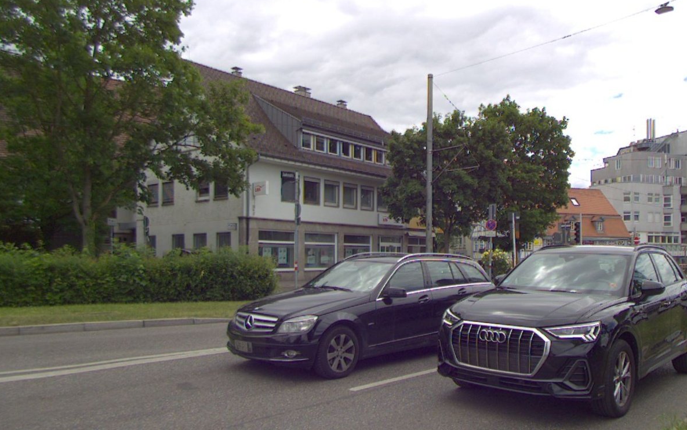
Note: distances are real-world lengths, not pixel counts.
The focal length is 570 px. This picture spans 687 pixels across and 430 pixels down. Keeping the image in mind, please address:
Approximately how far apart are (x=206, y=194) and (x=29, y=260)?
658 inches

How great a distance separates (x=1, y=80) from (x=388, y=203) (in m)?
18.9

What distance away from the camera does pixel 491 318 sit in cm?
518

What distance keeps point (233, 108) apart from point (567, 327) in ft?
66.8

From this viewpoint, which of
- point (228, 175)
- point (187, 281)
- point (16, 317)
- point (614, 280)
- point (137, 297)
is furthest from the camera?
point (228, 175)

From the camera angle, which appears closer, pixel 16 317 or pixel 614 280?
pixel 614 280

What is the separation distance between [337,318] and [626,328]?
325cm

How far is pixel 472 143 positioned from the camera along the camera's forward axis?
32789mm

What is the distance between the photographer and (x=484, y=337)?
17.5 ft

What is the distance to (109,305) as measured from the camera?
13.6 meters

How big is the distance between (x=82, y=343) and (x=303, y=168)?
81.9 ft

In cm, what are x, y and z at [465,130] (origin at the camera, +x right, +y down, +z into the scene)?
(719, -478, 3339)

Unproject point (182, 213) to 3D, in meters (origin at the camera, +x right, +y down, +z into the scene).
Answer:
(-9.03, -0.06, 33.22)

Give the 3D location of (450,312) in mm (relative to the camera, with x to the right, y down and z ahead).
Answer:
(1111, 963, 5780)

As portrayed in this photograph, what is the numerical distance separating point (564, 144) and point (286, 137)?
18.4 meters

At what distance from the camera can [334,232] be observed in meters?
34.9

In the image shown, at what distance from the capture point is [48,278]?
15.3 metres

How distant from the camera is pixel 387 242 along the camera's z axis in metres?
38.9

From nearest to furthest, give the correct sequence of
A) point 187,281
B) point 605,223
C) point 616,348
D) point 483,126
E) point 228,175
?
1. point 616,348
2. point 187,281
3. point 228,175
4. point 483,126
5. point 605,223

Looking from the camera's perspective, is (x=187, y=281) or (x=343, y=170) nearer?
(x=187, y=281)

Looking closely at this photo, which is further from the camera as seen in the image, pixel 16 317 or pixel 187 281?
pixel 187 281

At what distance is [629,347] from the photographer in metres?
5.12

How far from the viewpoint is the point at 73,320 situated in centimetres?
1055
